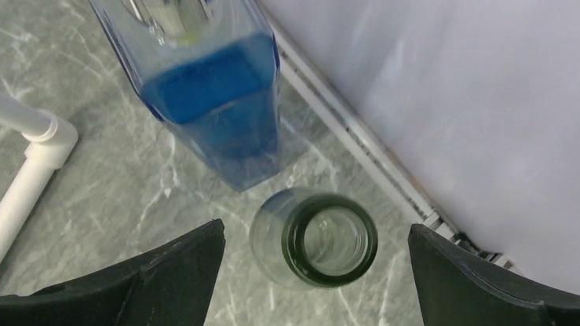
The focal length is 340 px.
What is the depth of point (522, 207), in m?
0.33
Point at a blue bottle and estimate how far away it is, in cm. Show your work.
Position in the image: (193, 46)
Opposite edges: (147, 105), (274, 41)
Size in pixels = sqrt((274 - 147)^2 + (105 - 41)^2) = 142 px
Physical size: about 5.8 cm
Depth = focal length * physical size / size in pixels = 340 * 5.8 / 142 = 13.9 cm
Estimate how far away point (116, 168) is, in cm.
38.2
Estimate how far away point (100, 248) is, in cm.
36.8
